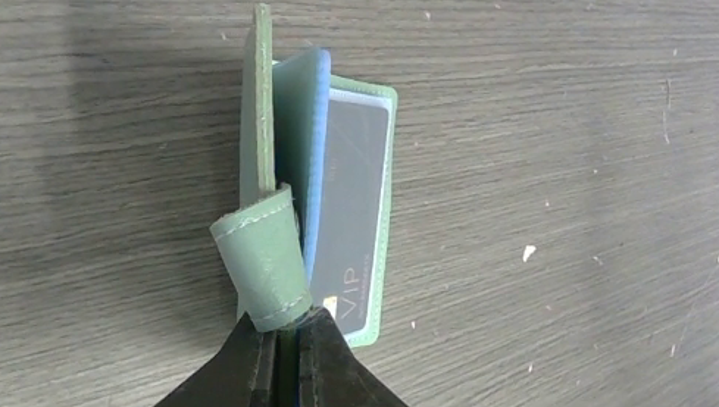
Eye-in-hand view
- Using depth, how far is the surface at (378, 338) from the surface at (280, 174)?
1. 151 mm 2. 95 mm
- 1. 151 mm
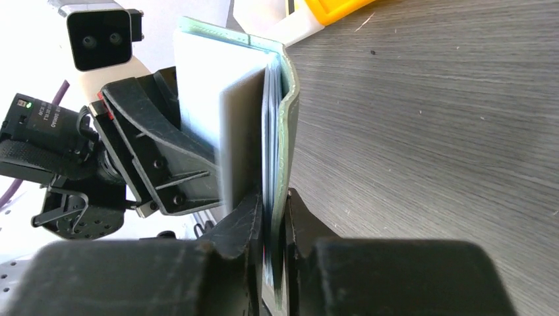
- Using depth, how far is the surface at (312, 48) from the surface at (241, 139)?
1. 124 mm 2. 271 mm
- 2. 271 mm
